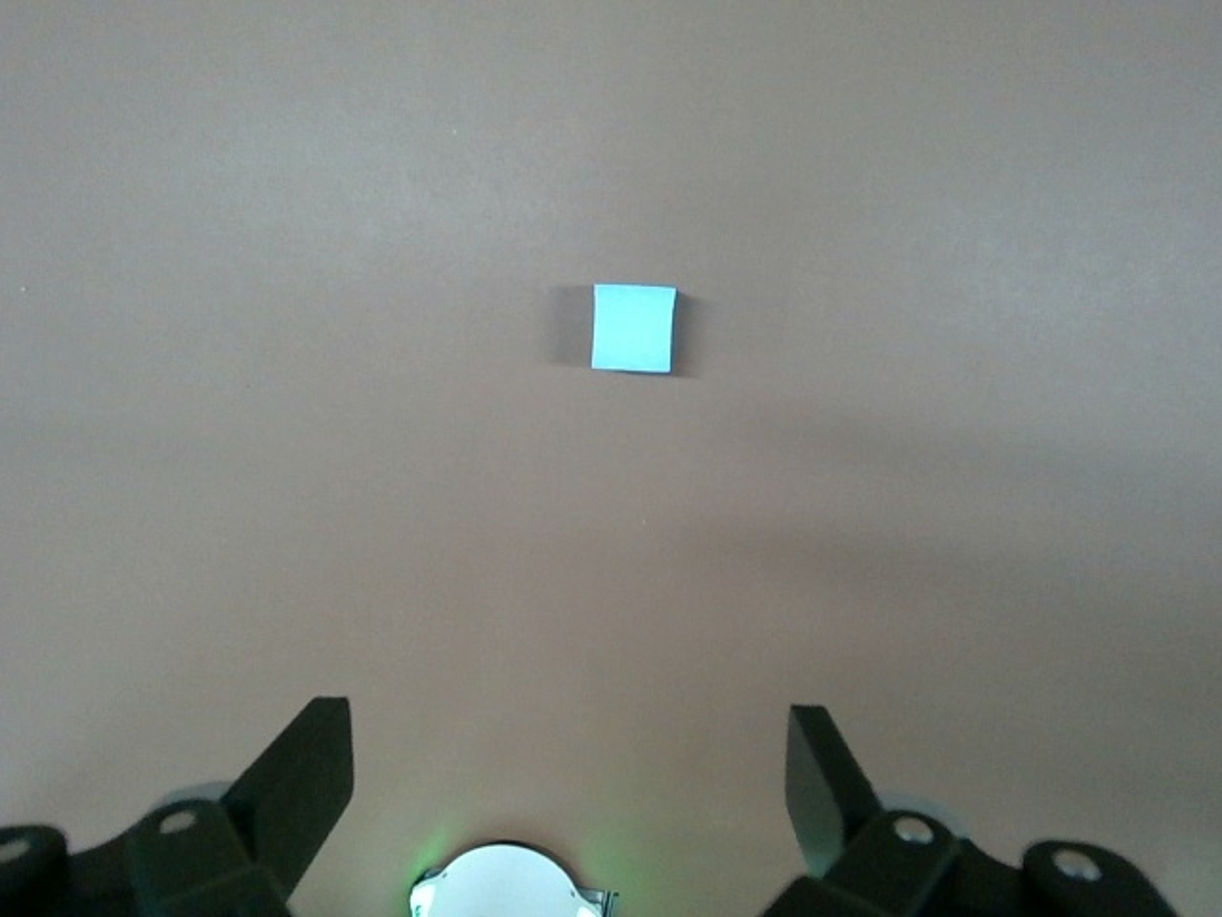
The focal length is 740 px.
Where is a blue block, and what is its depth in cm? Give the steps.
Position in the image: (634, 316)
Opposite edges: (632, 369), (635, 285)
Apparent size = sqrt((635 - 632)^2 + (369 - 285)^2) = 84 px
Physical size ≈ 6.1 cm
Depth = focal length * physical size / apparent size = 740 * 6.1 / 84 = 53.7 cm
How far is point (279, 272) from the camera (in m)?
0.60
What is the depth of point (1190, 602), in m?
0.64
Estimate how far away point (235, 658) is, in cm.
67.8
